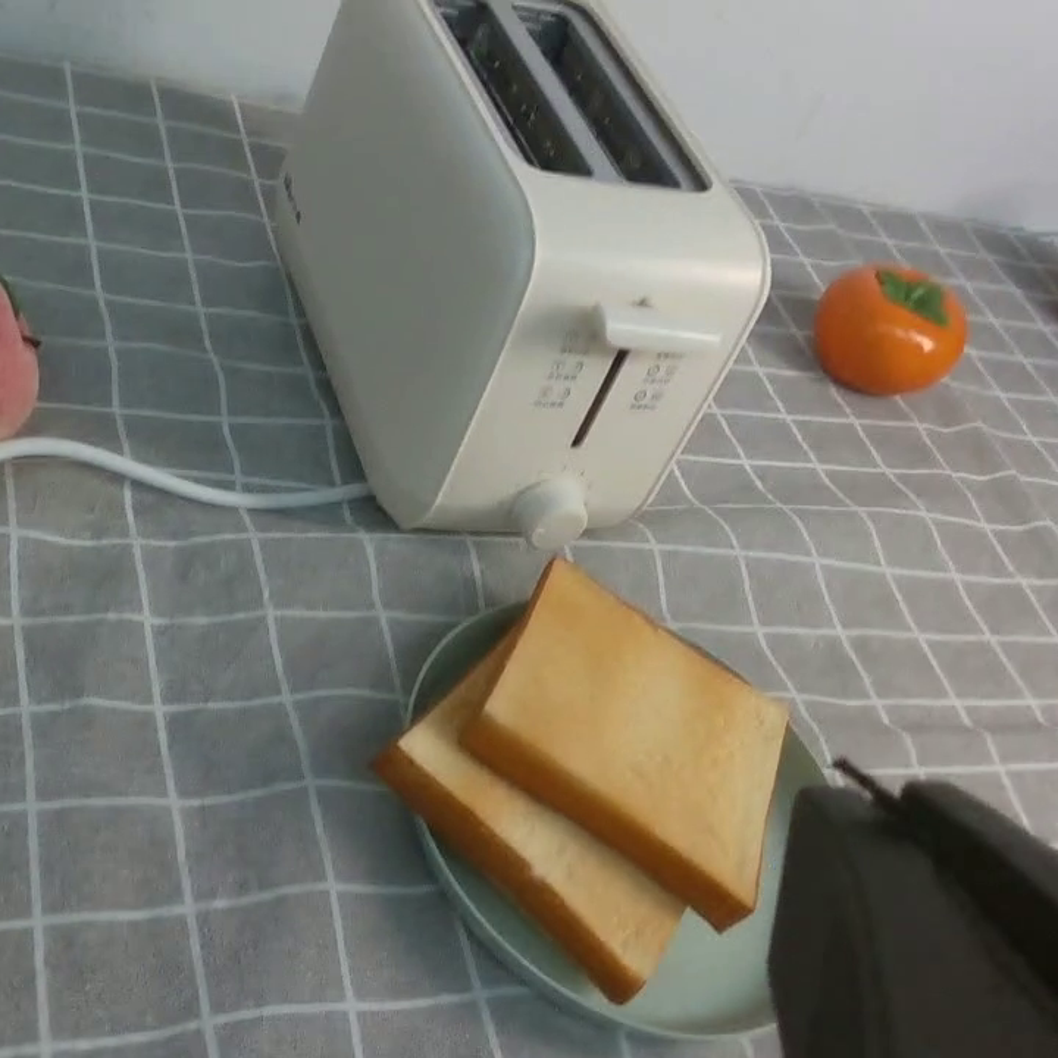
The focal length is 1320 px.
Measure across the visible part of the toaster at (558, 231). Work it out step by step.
True size ≈ 17.9 cm
Opposite edges: (311, 328), (712, 171)
Size in the image = √((712 - 311)² + (328 - 171)²) = 431 px
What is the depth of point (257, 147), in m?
0.743
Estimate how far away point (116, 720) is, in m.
0.457
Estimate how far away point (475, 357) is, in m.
0.491
